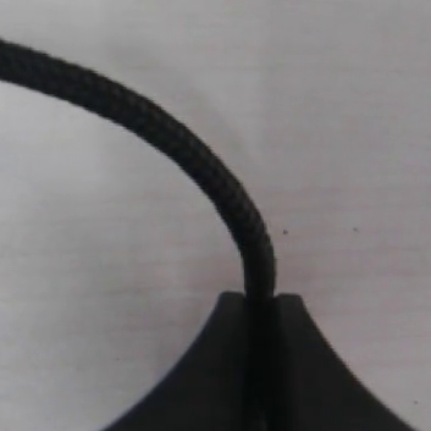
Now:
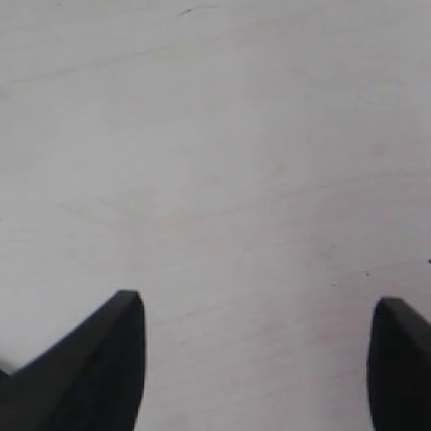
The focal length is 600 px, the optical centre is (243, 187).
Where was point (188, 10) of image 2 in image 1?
out of view
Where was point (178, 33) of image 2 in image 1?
out of view
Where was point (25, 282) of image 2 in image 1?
[285, 68]
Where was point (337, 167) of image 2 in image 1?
out of view
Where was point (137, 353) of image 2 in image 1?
on the gripper
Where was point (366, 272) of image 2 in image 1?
out of view
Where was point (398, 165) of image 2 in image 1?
out of view
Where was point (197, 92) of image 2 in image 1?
out of view
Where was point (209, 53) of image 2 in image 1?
out of view
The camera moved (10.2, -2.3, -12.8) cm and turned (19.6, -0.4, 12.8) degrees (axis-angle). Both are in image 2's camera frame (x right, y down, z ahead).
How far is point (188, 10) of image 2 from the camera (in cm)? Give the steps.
Match in image 1: out of view, so can't triangulate
Depth by eye ≈ 28.9 cm
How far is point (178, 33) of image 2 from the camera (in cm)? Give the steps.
Match in image 1: out of view, so can't triangulate
Depth by eye ≈ 28.6 cm
